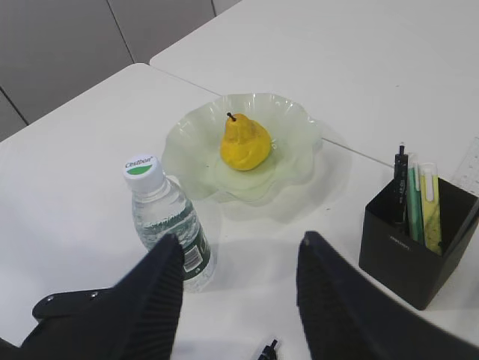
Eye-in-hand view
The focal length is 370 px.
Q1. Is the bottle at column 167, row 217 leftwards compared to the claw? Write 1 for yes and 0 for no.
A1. 1

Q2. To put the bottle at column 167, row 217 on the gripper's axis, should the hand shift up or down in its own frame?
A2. down

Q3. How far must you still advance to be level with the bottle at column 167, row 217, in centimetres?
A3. 18.9 cm

